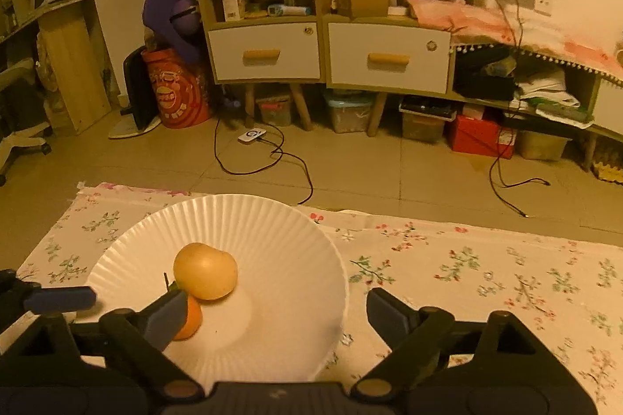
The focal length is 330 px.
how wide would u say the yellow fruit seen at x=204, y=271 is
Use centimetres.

5.1

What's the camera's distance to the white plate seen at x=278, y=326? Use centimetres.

23.0

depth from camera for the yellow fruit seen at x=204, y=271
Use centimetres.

23.7

